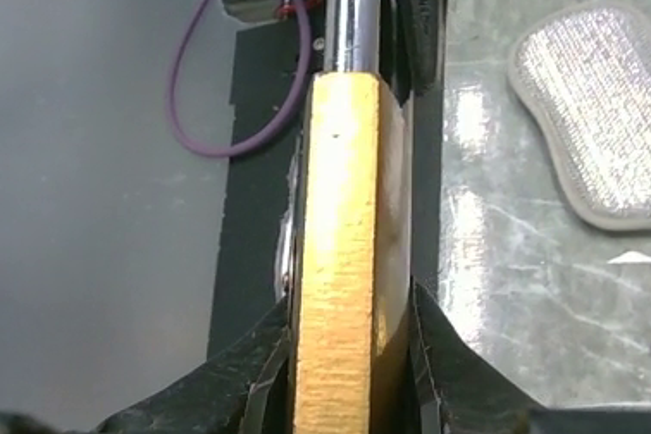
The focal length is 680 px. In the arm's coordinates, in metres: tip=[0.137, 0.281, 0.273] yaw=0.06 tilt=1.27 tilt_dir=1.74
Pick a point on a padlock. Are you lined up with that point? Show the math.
Padlock: pixel (338, 185)
Where the gripper would land if lowered straight down: (524, 411)
Offset right in the image ≈ 0.020 m (measured parallel to the ground, though from here the point appears left of the landing spot)
Offset up in the image ≈ -0.001 m
Image right, in the arm's axes = (cos(yaw), sin(yaw)) = (cos(0.06), sin(0.06)) = (0.998, 0.060)
Image up, in the arm's axes = (-sin(yaw), cos(yaw)) = (-0.060, 0.998)
Move = offset right × image right + offset up × image up = 0.020 × (0.998, 0.060) + (-0.001) × (-0.060, 0.998) = (0.020, 0.000) m
New position = tip + move = (0.137, 0.281) + (0.020, 0.000) = (0.157, 0.281) m
Distance to move = √(0.020² + 0.000²) = 0.02000 m
Lined up (within 0.02 m)? 0.02000 ≥ 0.02, so no
